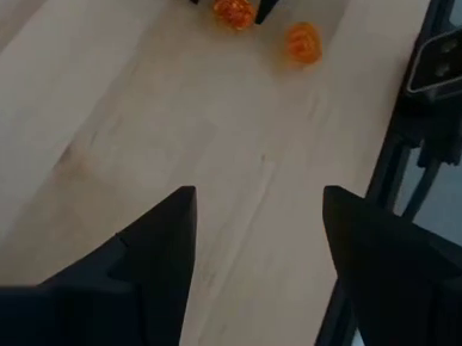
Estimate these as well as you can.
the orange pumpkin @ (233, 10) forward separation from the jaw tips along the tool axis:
12.5cm
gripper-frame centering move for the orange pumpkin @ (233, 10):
left by 0.9cm, up by 4.8cm
